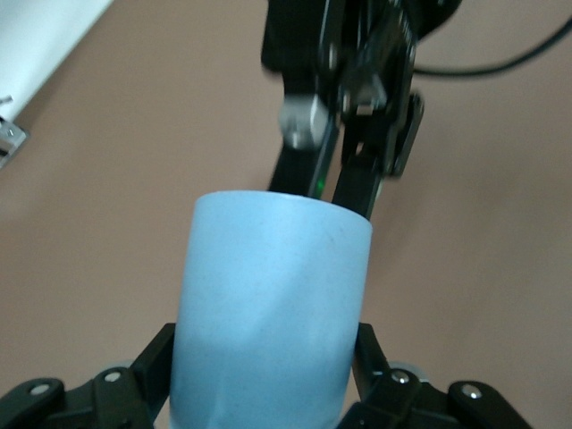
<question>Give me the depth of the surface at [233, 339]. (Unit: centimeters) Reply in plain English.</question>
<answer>The depth of the surface at [233, 339] is 12.6 cm.</answer>
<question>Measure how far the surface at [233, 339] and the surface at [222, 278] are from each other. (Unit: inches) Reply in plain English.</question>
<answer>A string stretched from the surface at [233, 339] to the surface at [222, 278] would measure 0.9 in.</answer>
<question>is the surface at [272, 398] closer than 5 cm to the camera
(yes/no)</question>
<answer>No</answer>
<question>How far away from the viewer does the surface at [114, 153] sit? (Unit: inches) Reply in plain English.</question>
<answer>The z-distance from the camera to the surface at [114, 153] is 20.2 in.</answer>
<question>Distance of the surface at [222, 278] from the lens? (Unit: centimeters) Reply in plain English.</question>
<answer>The surface at [222, 278] is at a depth of 13.0 cm.</answer>
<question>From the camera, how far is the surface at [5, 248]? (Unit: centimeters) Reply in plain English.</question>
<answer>Measured from the camera, the surface at [5, 248] is 49.0 cm away.</answer>
